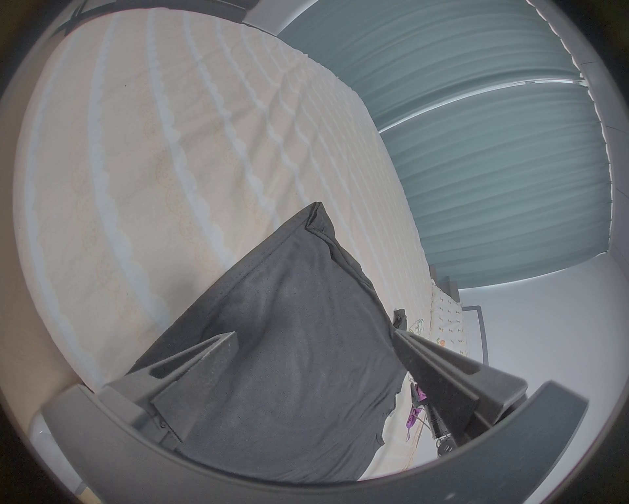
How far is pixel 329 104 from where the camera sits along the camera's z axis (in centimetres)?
43.2

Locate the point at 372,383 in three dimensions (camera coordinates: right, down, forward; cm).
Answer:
(12.7, 28.7, 30.3)

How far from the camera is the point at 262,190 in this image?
0.196 meters

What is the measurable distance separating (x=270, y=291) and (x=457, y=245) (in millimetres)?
1864

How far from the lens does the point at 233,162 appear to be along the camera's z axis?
0.172 meters

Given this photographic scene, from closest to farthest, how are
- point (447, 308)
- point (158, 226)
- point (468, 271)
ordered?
1. point (158, 226)
2. point (447, 308)
3. point (468, 271)

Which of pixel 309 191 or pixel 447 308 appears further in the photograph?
pixel 447 308

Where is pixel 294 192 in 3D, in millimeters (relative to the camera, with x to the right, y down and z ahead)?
(-28, -85, 236)

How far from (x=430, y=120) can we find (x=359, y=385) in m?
1.679

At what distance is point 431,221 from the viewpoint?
139.0 cm

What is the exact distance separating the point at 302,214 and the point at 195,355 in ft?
0.665

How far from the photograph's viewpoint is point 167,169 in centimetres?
11.7

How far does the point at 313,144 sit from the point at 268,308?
30.4 centimetres

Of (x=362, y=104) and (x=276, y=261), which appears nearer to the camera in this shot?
(x=276, y=261)

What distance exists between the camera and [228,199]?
162 mm

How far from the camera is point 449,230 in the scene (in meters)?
1.330

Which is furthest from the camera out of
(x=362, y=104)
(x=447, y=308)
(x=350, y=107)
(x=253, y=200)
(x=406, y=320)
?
(x=447, y=308)

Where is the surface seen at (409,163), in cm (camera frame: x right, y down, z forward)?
(81.4, -75.7, 123.6)

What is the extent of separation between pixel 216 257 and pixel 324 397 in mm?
239

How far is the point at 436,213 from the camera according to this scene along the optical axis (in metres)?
1.326

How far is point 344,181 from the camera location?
367mm

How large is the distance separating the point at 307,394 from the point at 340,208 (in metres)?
0.316
